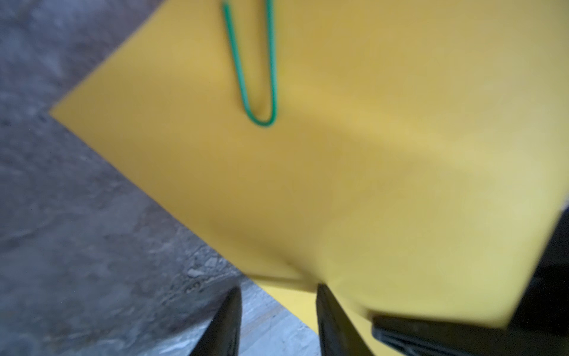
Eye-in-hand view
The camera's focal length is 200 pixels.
- please estimate depth for the spot at column 99, row 335
Answer in meters.
- 0.070 m.
- Is it more than 0.04 m from the camera to the spot at column 361, row 341? (Y/N)
- Y.
- Measure how far the spot at column 265, row 324 and the spot at column 361, row 341 are from each other. Answer in meters.
- 0.067 m.
- Tell me if the spot at column 265, row 324 is nearer to the camera than 0.18 m. (Y/N)
- Y.
- how far is the spot at column 228, row 263 from the spot at column 154, row 24 in real life
Answer in meters.
- 0.078 m.
- For the log: distance between the spot at column 103, row 20 and the spot at column 99, row 335, in meters?
- 0.091 m.
- Give the depth of the spot at column 265, row 272 relative to the camera. Answer in meters.
- 0.095 m.
- Give the depth of the spot at column 103, row 20 relative to the camera. Answer in meters.
- 0.045 m.
